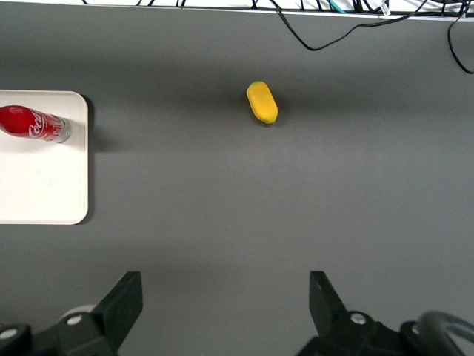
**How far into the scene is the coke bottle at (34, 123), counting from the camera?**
46.5 centimetres

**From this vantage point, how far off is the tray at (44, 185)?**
57.5 centimetres

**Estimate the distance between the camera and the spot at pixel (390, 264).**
61.5 centimetres

